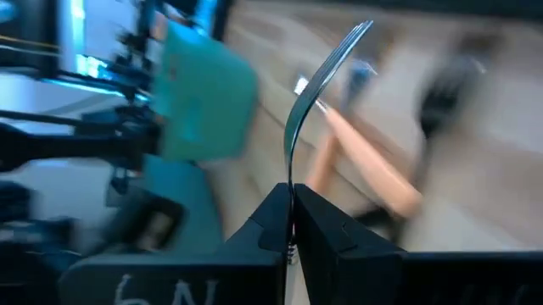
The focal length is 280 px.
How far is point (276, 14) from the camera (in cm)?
38.6
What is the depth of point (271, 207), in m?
0.083
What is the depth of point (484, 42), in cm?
14.9
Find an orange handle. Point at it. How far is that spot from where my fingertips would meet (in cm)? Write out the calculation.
Where the fingertips would meet: pixel (297, 199), depth: about 10.9 cm
Orange handle: pixel (394, 190), depth: about 17.1 cm
Ahead = object depth - fingertip depth = 17.1 - 10.9 = 6.2 cm
Right of the fingertips: about 6.7 cm
Down from the fingertips: about 0.5 cm
Straight-line distance = sqrt(ahead^2 + right^2 + down^2) = sqrt(6.2^2 + 6.7^2 + 0.5^2) = 9.1 cm
